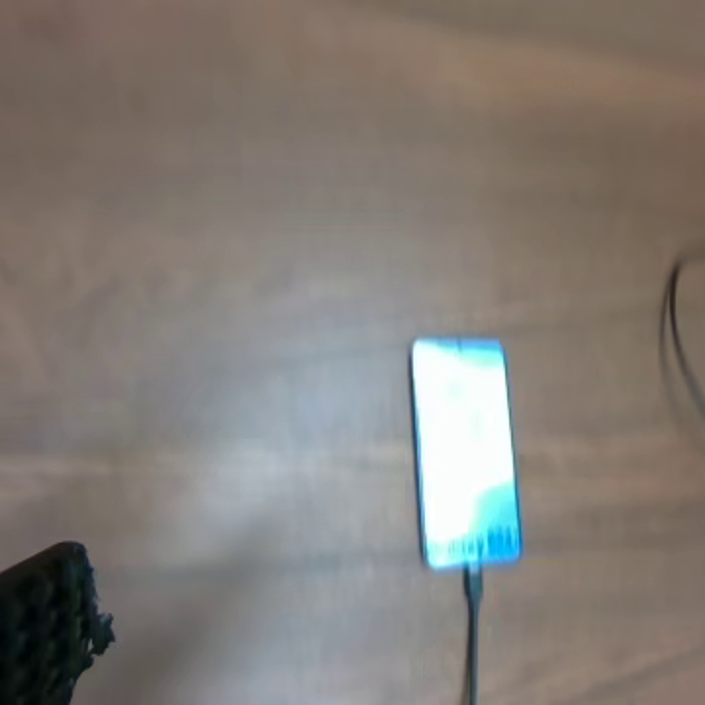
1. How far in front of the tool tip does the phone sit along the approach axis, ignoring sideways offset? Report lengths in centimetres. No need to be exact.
about 32 centimetres
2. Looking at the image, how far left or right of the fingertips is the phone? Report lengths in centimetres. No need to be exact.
right: 4 centimetres
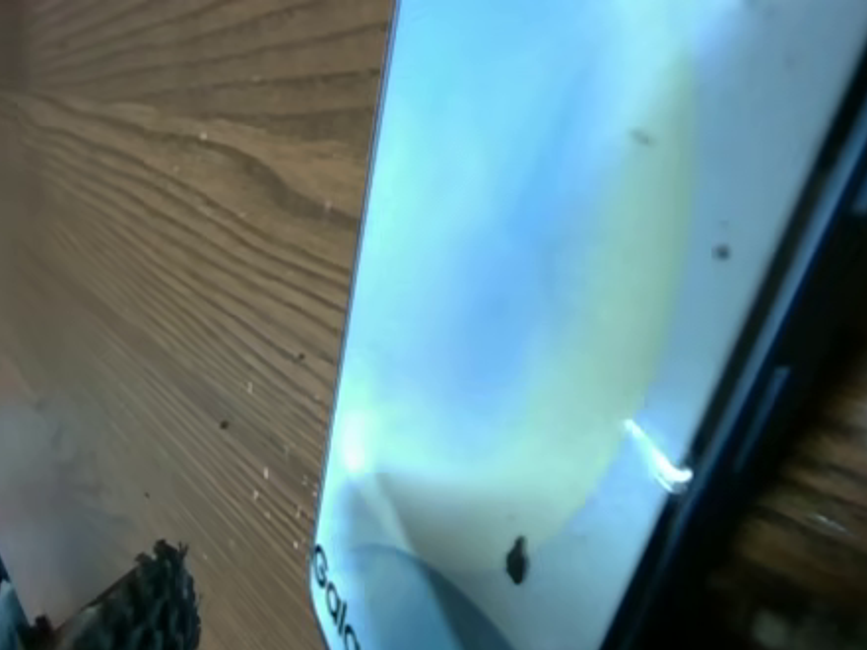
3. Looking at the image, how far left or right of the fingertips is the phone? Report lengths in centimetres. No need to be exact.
right: 3 centimetres
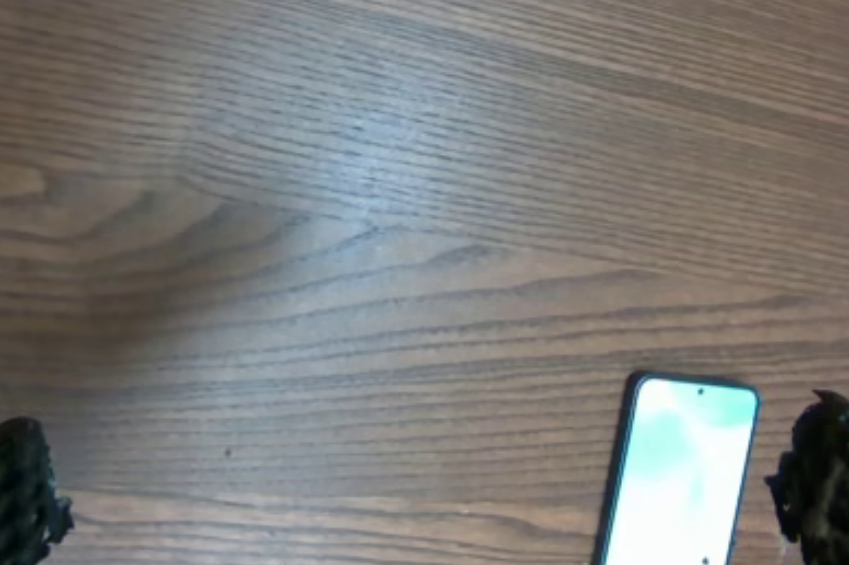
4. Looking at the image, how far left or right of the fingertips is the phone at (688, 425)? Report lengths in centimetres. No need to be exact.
right: 14 centimetres
